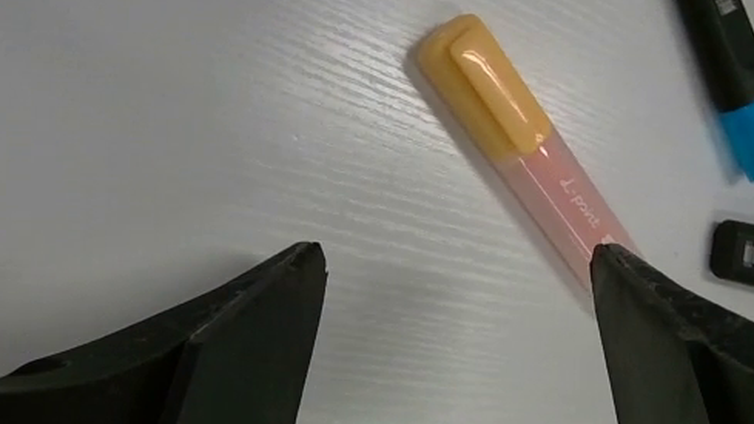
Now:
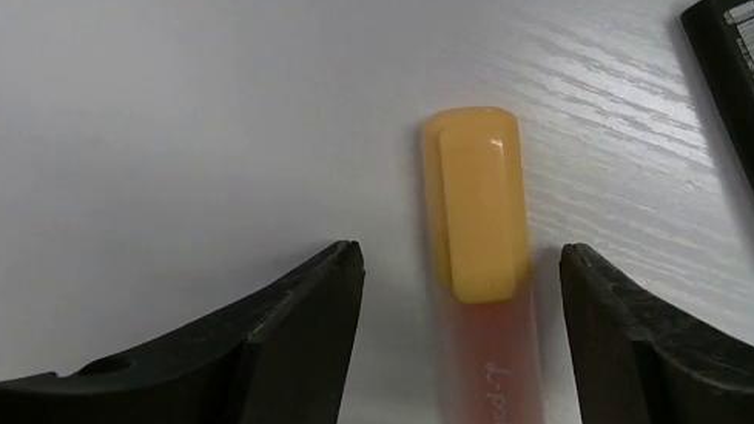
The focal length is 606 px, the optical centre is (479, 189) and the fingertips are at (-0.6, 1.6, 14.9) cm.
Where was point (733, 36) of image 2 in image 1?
out of view
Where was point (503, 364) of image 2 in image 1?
[569, 179]
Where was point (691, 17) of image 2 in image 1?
out of view
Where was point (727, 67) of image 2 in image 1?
out of view
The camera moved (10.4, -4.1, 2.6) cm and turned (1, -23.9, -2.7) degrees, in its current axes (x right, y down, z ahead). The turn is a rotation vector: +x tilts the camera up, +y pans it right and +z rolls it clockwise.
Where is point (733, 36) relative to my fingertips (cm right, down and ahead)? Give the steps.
Same point in image 1: out of view, so can't triangulate
Estimated depth ≈ 14.4 cm
Right of the camera = (x - centre x) × depth / focal length = (733 - 479) × 14.4 / 606 = 6.0 cm
Down from the camera = (y - centre y) × depth / focal length = (36 - 189) × 14.4 / 606 = -3.6 cm
From the fingertips = (right, down, depth) - fingertips = (6.0, -3.6, 14.4) - (-0.6, 1.6, 14.9) = (6.6, -5.2, -0.5) cm
If I closed now, would that point be between the fingertips? no
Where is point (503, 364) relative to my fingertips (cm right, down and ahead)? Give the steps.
Same point in image 1: (569, 179)
Lens distortion: small
Without the rotation = (569, 179) rotated by (-1, 23.9, 2.7) degrees = (863, 201)
Shift in x = 863 - 503 = 360 px
Pixels from centre = 863 - 479 = 384 px
Depth = (focal length × move right - pixels from centre × move ahead) / shift = (606 × 10.4 - 384 × 2.6) / 360 = (6302.4 - 998.4) / 360 = 5304 / 360 = 14.7 cm
Right of the camera = (x - centre x) × depth / focal length = (503 - 479) × 14.7 / 606 = 0.6 cm
Down from the camera = (y - centre y) × depth / focal length = (364 - 189) × 14.7 / 606 = 4.2 cm
From the fingertips = (right, down, depth) - fingertips = (0.6, 4.2, 14.7) - (-0.6, 1.6, 14.9) = (1.2, 2.6, -0.2) cm
If I closed now, would that point be between the fingertips? maybe
